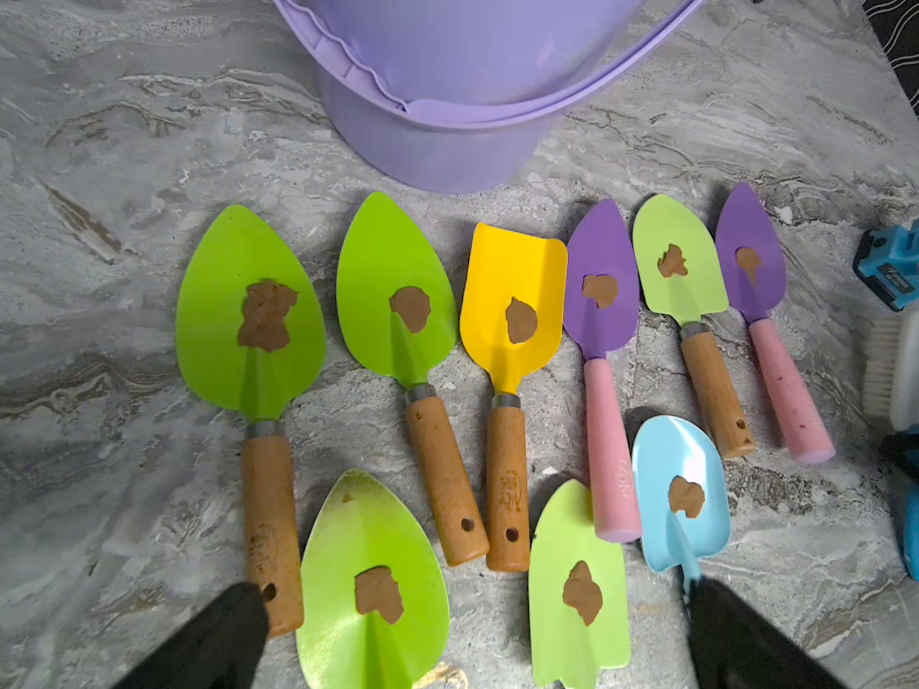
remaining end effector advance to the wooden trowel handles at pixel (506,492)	11.8cm.
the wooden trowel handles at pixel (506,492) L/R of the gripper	Right.
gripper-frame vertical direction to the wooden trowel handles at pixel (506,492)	Down.
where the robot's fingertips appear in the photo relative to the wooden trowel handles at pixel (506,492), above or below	Below.
